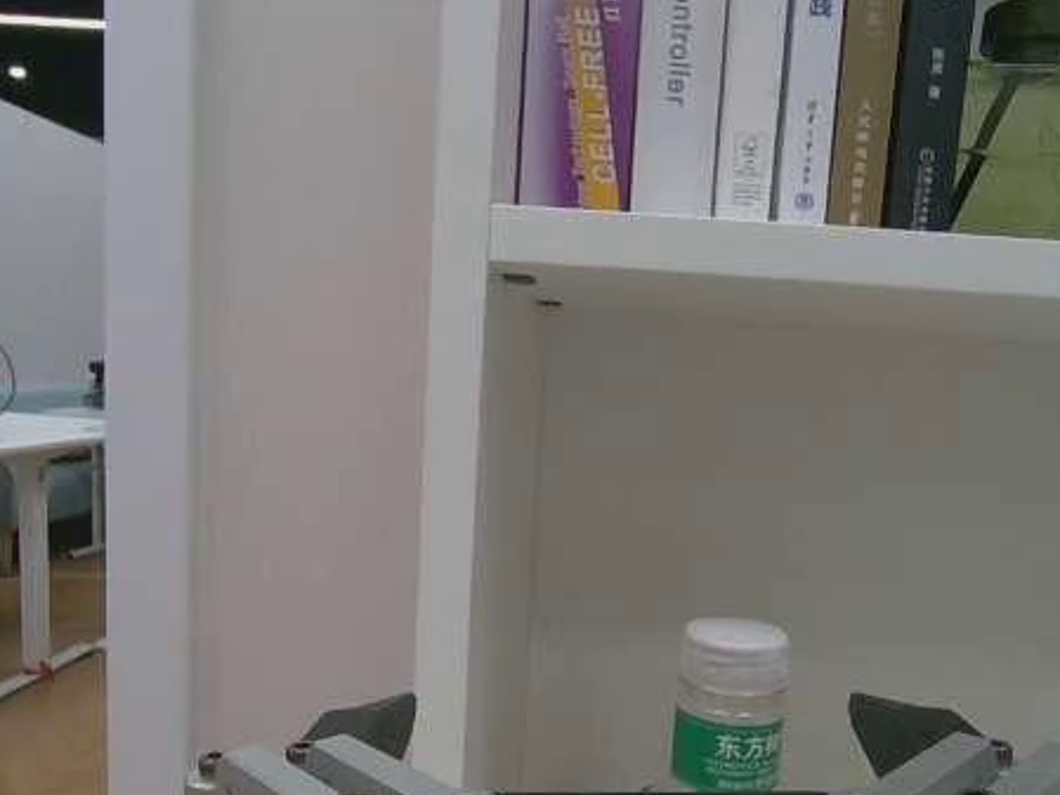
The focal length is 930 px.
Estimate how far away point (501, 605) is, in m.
0.406
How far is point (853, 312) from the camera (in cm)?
39.6
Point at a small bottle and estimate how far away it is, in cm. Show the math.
Location: (733, 680)
Edge pixels: (678, 701), (784, 712)
Size in the image = √((784 - 678)² + (712 - 701)²) = 107 px
Actual size ≈ 3.9 cm
Distance from the camera = focal length · actual size / size in the image = 930 · 3.9 / 107 = 33.9 cm
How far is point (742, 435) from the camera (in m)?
0.537
